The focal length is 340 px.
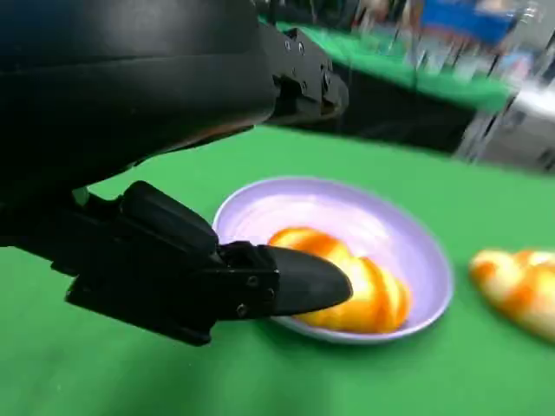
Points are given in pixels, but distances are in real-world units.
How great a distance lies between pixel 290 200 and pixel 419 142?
78.3 centimetres

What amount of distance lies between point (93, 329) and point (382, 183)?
369 mm

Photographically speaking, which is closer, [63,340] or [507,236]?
[63,340]

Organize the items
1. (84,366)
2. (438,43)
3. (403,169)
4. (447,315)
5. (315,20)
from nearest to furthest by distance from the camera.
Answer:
(84,366), (447,315), (403,169), (438,43), (315,20)

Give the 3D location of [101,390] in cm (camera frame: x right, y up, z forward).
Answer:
(-9.4, -9.5, 17.6)

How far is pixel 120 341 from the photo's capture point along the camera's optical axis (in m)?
0.201

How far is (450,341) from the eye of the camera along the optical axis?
0.813 feet

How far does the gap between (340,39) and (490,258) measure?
98.4cm

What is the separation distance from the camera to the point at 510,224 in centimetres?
42.6

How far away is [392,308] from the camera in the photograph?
8.52 inches

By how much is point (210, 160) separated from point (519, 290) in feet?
1.115

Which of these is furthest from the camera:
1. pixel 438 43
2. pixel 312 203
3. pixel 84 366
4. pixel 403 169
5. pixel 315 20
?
pixel 315 20

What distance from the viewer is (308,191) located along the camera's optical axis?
36.0cm

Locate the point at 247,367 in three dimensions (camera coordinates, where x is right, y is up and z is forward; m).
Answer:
(-0.020, -0.094, 0.201)

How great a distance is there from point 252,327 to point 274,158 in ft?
0.910

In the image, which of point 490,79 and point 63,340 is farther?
point 490,79

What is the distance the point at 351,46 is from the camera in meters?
1.017

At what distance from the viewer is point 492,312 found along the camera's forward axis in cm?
28.3

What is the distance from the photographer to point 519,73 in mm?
1551

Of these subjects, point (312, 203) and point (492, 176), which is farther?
point (492, 176)

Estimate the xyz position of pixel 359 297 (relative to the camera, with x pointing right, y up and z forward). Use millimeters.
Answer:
(47, -54, 209)

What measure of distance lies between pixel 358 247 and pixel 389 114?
748mm

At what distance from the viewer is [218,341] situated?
21.3 cm
